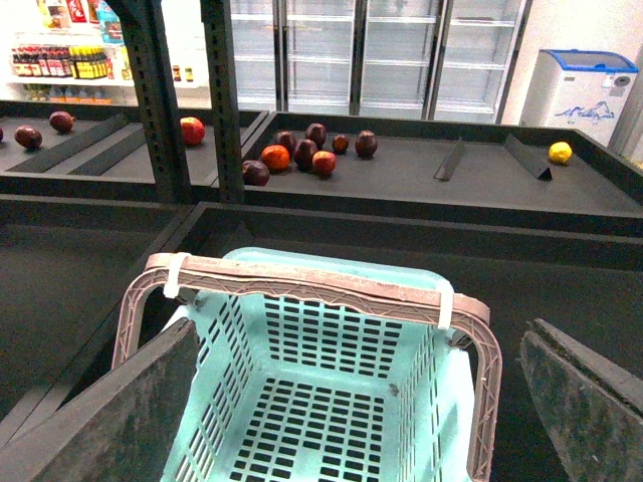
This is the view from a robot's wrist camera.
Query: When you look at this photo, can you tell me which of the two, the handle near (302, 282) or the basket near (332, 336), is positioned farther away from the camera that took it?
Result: the basket
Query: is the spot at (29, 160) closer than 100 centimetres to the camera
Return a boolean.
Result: false
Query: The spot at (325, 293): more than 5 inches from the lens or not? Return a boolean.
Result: true
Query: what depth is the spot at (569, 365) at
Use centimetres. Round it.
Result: 8 centimetres
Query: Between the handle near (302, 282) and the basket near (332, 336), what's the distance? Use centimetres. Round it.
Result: 29 centimetres
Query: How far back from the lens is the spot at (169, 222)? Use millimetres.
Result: 928 millimetres
